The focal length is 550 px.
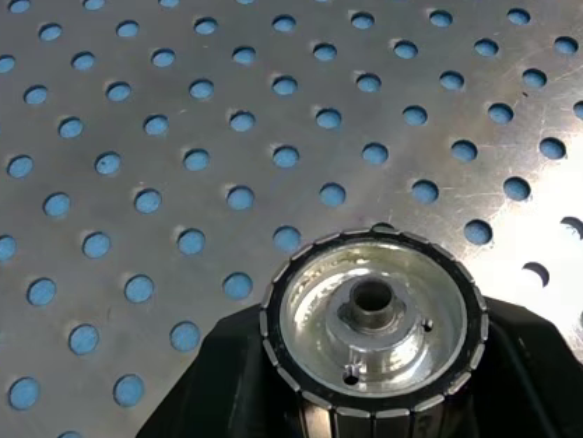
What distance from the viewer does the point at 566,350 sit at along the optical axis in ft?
0.26

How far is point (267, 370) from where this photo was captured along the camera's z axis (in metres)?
0.10

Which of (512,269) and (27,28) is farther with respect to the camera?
(27,28)

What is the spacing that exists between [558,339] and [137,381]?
8.3 centimetres

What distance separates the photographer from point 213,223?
13.4cm

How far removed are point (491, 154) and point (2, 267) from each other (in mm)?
121

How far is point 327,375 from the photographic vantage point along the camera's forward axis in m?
0.09

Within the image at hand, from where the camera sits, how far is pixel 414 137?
14.1 cm

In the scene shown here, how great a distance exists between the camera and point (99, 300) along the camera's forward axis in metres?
0.13

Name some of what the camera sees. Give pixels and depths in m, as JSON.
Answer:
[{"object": "metal roller", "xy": [373, 357], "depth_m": 0.087}]

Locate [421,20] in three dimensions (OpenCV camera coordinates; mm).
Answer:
(38, -57, 160)

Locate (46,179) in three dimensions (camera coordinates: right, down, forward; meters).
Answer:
(-0.062, -0.010, 0.144)

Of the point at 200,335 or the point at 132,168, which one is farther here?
the point at 132,168

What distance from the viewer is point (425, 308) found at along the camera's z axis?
97 millimetres

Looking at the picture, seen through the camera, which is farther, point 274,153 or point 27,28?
point 27,28

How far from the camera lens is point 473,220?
12.9cm

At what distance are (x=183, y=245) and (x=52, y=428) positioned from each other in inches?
1.87

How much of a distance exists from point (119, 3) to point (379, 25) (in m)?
0.08
